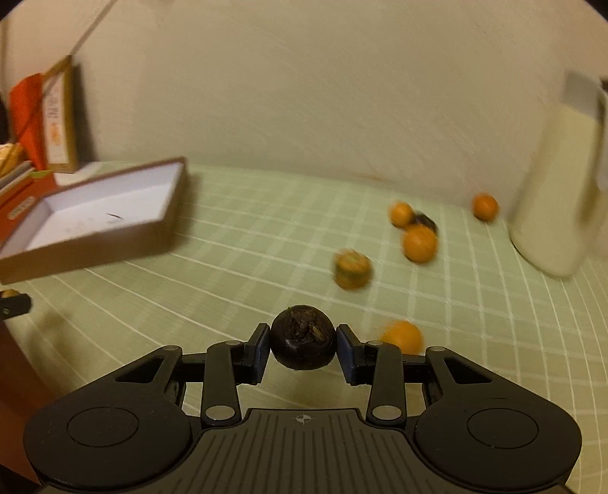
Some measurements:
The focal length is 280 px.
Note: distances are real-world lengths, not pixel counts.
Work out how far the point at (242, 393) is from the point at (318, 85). About 0.420 m.
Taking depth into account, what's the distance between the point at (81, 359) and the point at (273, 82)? About 0.460 m.
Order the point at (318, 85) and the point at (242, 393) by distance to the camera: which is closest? The point at (242, 393).
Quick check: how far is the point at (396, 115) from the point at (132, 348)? About 0.442 m.
